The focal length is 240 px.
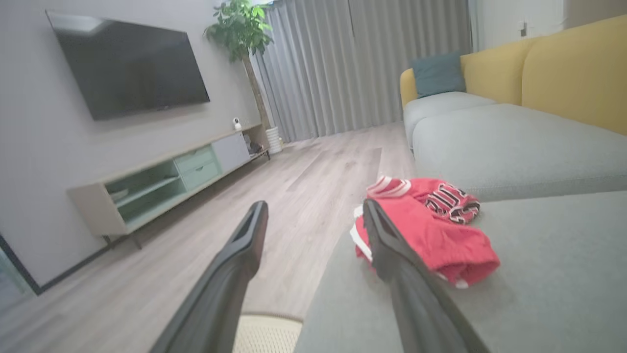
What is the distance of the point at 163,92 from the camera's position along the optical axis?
211.2cm

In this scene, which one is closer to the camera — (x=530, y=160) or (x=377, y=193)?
(x=377, y=193)

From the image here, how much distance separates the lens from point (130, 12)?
77.49 inches

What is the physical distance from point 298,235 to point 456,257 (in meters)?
1.028

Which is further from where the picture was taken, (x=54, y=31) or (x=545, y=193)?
(x=54, y=31)

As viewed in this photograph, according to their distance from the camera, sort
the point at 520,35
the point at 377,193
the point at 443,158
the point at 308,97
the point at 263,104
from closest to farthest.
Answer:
1. the point at 377,193
2. the point at 443,158
3. the point at 520,35
4. the point at 263,104
5. the point at 308,97

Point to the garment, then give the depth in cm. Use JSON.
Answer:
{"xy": [448, 195], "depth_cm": 43.9}

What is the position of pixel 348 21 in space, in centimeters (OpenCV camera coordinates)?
(48.6, -231.7, 328.8)

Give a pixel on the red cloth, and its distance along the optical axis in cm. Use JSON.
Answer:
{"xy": [441, 239], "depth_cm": 28.9}

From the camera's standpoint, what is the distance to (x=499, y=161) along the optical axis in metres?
0.651

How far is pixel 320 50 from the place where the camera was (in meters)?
3.518

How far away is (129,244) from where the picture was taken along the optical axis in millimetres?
1719

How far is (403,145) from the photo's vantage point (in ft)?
7.703

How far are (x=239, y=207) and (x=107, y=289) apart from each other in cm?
91.2

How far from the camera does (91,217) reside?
1.539m

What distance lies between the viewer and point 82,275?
1.445 meters

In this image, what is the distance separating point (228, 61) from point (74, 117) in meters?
2.043

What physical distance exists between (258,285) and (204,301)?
39.45 inches

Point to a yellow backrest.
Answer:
(578,68)

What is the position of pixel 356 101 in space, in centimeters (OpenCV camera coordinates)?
(66.0, -131.6, 365.4)
